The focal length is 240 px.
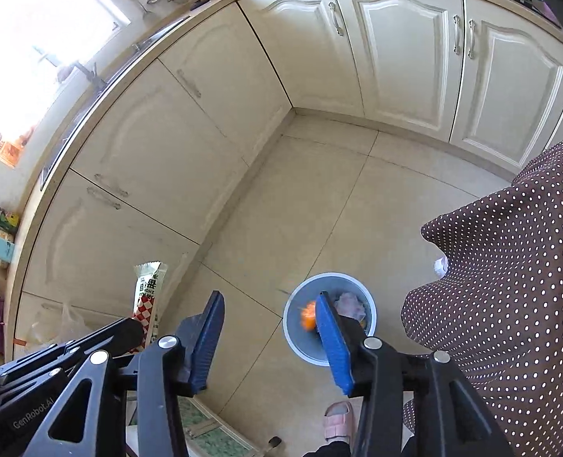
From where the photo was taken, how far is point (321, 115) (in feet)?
3.660

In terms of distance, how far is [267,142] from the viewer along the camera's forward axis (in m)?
1.105

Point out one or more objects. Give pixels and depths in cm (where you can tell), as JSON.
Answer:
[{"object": "wrapper", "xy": [148, 291], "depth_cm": 13.3}, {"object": "pink slipper", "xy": [340, 420], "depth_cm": 58.5}, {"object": "blurred orange scrap", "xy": [307, 315]}]

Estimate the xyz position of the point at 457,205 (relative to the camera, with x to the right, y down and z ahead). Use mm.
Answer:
(686, -96, 750)

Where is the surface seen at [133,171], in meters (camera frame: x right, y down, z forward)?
(-0.448, -0.178, 0.619)

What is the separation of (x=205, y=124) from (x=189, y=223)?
385 millimetres

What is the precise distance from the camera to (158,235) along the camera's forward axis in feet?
2.602

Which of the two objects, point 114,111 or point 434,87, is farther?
point 434,87

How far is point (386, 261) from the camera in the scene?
2.575 feet

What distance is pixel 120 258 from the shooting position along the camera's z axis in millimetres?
683

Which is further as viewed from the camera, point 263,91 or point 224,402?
point 263,91

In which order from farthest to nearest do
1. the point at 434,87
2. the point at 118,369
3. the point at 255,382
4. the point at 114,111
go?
the point at 255,382 → the point at 434,87 → the point at 114,111 → the point at 118,369

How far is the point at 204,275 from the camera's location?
1030 millimetres

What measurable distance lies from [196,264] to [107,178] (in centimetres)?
57.6

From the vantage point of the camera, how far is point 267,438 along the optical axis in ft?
2.148

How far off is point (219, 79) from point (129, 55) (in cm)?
55.6

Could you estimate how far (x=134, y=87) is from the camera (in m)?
0.506

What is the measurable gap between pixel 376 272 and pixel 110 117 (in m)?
0.966
